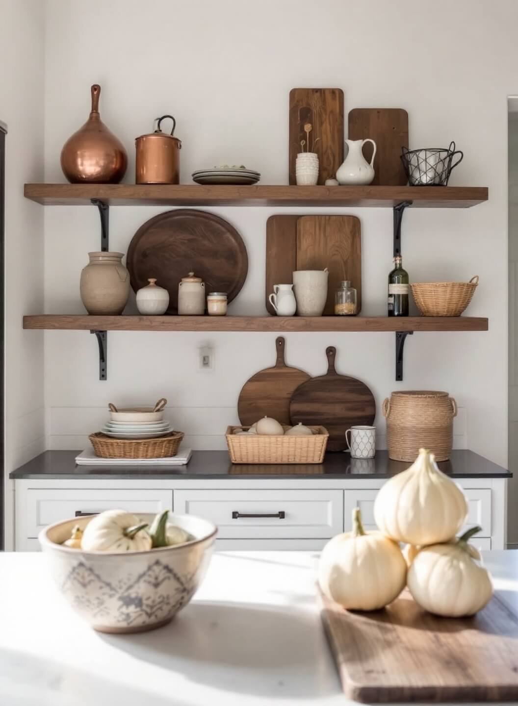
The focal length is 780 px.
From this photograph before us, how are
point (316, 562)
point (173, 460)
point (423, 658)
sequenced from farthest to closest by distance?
1. point (173, 460)
2. point (316, 562)
3. point (423, 658)

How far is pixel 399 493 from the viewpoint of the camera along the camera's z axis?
3.70 feet

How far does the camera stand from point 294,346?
315cm

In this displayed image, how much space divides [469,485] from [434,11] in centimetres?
186

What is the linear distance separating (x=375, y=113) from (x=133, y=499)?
1765 millimetres

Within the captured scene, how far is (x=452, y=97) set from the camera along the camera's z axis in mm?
3119

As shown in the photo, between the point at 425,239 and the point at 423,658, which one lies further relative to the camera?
the point at 425,239

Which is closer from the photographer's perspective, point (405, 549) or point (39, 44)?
point (405, 549)

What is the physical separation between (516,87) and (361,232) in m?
0.84

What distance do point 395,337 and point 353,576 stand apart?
2.11 metres

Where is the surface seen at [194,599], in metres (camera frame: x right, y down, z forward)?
(-0.10, 0.40, 1.26)

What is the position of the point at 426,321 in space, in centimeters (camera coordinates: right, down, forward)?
(61, -11, 284)

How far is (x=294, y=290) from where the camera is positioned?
117 inches

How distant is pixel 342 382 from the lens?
315 cm

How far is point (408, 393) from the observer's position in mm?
3029

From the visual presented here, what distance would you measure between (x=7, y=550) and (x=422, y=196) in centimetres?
193

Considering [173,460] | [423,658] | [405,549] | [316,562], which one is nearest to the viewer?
[423,658]

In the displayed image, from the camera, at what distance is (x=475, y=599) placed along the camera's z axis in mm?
1105

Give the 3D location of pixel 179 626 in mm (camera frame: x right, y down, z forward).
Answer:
(-117, 401, 1145)

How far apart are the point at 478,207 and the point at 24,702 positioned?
2.68 m

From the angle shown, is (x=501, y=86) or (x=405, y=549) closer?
(x=405, y=549)

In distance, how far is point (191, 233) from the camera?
3.14 m

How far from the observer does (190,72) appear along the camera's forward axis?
3098 millimetres
